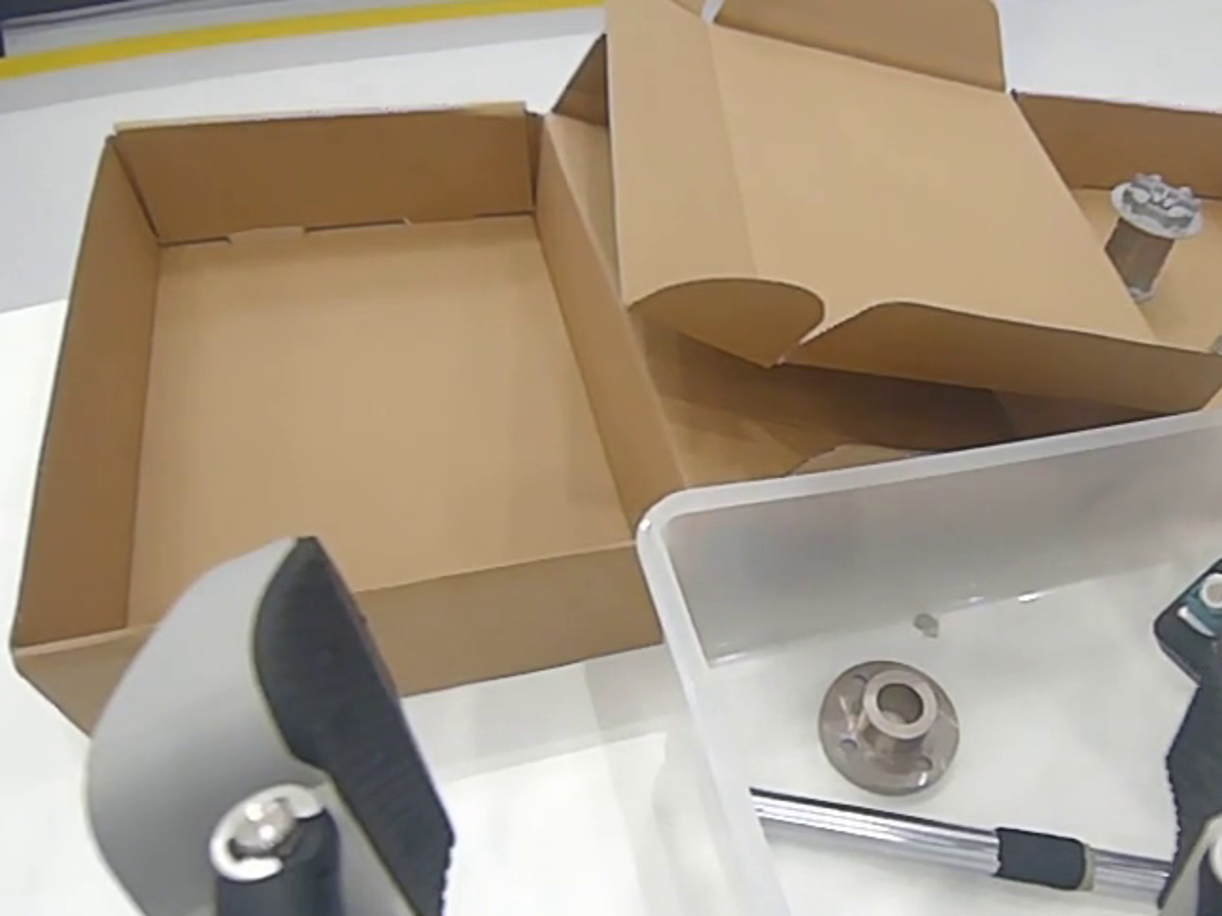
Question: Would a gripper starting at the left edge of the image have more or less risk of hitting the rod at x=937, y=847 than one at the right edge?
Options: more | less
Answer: less

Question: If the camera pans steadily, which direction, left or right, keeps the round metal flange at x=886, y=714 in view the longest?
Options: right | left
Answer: right

